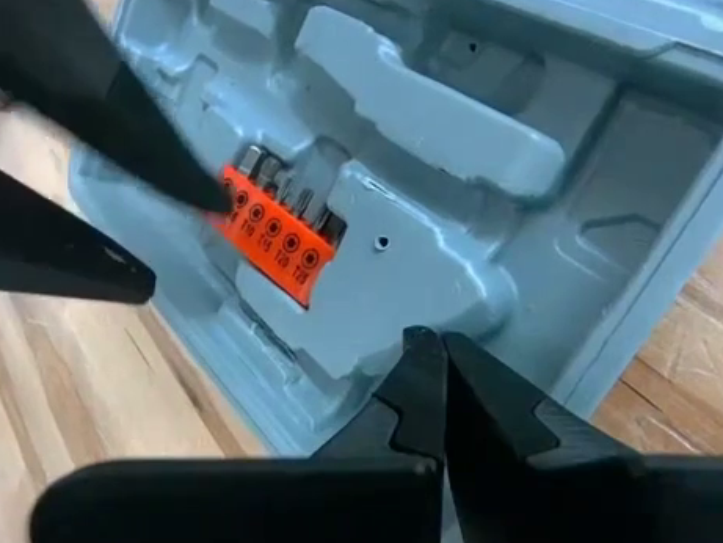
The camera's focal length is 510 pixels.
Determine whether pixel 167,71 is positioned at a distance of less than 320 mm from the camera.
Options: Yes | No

Yes

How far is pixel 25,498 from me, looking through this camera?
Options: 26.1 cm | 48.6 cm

26.1 cm

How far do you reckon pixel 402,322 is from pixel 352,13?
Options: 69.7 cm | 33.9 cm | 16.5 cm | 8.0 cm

8.0 cm

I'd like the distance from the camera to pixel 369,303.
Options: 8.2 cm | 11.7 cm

11.7 cm

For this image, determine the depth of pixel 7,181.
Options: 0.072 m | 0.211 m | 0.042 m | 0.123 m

0.123 m

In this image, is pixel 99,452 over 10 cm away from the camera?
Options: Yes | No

Yes

